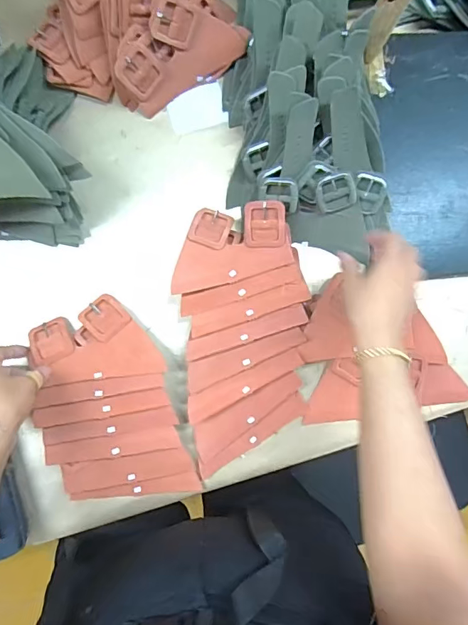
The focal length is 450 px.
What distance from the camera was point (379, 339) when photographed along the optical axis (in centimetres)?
41.1

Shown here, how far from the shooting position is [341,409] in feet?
1.814

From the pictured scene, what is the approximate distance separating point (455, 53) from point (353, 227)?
0.853ft

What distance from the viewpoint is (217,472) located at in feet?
1.757

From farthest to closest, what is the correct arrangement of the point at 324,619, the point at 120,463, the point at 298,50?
the point at 120,463
the point at 298,50
the point at 324,619

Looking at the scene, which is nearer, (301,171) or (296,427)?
(301,171)

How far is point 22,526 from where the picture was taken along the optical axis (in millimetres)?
492

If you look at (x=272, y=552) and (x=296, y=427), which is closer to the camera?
(x=272, y=552)

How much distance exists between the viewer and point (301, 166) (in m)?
0.494

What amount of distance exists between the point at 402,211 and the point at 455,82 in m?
0.178

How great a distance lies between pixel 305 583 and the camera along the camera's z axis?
398 millimetres

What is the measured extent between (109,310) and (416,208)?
1.291 feet

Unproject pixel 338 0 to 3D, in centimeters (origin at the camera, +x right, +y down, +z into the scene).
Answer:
(12.0, -35.7, 51.1)

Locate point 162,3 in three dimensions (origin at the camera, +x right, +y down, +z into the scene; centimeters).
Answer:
(-7.6, -32.8, 47.4)

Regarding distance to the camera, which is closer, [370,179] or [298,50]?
[298,50]

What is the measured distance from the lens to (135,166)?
0.556 m

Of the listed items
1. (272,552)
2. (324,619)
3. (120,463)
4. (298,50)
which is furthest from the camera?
(120,463)

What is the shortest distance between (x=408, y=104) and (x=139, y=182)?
13.65 inches

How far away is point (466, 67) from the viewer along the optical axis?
0.562 m

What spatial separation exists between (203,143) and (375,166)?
0.697ft

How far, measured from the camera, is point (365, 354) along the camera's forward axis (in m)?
0.404

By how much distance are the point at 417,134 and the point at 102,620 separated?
61.1 cm

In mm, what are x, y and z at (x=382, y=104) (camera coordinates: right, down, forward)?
(184, -258, 554)
